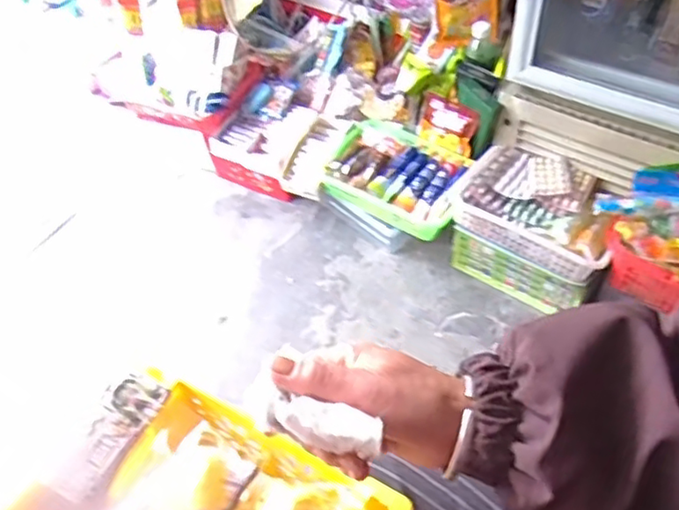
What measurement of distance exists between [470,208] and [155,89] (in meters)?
0.673

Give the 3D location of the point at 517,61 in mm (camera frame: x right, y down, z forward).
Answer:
(292, -316, 1053)

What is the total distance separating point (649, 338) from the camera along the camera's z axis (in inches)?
13.48

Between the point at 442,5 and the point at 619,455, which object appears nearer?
the point at 619,455

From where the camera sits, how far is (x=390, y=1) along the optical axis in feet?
4.458

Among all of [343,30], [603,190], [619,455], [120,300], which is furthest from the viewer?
[343,30]

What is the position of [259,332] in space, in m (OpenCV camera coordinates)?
(-0.141, 0.138, 1.140)

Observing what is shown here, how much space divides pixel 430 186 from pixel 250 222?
36.9 cm

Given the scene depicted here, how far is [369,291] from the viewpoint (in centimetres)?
115.5

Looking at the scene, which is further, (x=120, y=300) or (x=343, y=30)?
(x=343, y=30)

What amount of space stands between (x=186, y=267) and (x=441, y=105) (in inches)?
22.26

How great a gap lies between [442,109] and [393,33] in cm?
28.5

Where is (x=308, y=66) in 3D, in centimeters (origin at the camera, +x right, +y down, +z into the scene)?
(-6.7, -40.7, 138.8)

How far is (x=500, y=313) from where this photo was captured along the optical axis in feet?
3.671

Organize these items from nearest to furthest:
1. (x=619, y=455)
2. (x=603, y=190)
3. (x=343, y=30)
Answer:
(x=619, y=455), (x=603, y=190), (x=343, y=30)

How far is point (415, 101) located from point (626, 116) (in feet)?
1.209

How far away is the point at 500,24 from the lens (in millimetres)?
1141

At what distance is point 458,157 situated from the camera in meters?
1.186

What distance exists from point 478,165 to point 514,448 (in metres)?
0.803

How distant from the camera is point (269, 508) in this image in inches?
16.75

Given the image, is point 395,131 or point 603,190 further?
point 395,131

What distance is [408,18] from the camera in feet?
4.291

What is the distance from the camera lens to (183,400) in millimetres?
479
